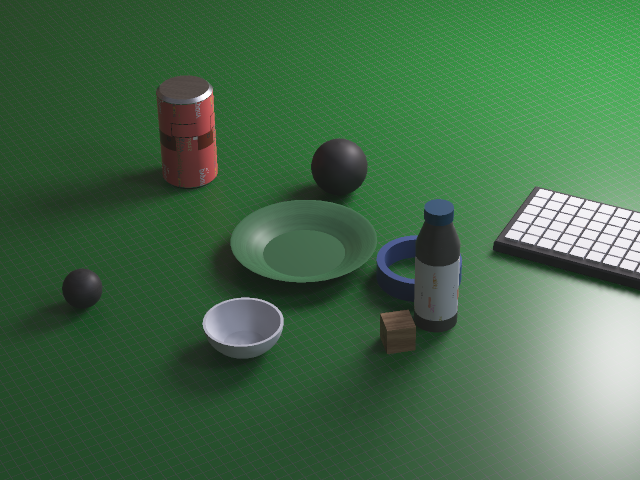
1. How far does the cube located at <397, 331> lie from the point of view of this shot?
~1.63 metres
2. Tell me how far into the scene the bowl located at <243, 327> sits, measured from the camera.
~1.68 metres
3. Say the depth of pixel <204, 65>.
~2.17 metres
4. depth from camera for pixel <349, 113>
~2.06 metres
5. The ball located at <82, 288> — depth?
~1.69 metres
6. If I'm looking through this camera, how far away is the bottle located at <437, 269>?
~1.63 metres
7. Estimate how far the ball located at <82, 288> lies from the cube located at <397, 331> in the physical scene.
~0.34 metres
